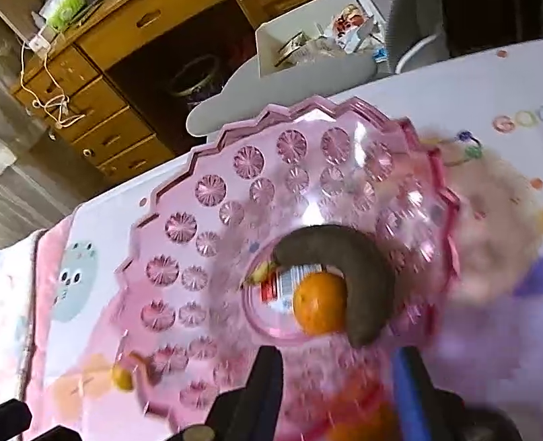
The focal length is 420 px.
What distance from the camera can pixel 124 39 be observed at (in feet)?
3.663

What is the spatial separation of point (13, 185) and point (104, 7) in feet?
2.600

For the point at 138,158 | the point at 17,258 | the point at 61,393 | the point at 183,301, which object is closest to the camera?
the point at 183,301

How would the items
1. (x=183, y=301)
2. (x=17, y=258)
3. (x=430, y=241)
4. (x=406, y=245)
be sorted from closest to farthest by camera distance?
(x=430, y=241)
(x=406, y=245)
(x=183, y=301)
(x=17, y=258)

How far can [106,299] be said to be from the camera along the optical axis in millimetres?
443

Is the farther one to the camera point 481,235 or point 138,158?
point 138,158

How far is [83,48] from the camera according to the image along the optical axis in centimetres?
111.6

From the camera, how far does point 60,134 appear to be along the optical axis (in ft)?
4.489

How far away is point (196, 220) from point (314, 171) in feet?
0.381

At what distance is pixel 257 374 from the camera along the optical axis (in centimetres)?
10.5

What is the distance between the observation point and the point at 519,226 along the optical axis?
26.4cm

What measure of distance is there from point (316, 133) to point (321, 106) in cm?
2.5

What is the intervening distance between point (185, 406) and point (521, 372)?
22.4cm

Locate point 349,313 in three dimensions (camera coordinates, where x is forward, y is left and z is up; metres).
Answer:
(0.249, -0.048, -0.058)

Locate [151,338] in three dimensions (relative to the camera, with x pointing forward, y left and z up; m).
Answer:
(0.311, 0.099, -0.092)

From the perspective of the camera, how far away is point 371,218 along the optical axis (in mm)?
308

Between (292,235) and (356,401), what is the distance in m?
0.155

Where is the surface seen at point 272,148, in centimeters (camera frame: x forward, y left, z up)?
(36.4, 0.0, 6.4)

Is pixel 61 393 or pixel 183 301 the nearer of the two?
pixel 183 301

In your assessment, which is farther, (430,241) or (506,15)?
(506,15)

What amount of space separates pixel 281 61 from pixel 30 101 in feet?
3.172

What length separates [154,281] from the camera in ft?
1.137

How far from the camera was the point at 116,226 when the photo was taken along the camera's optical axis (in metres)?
0.504
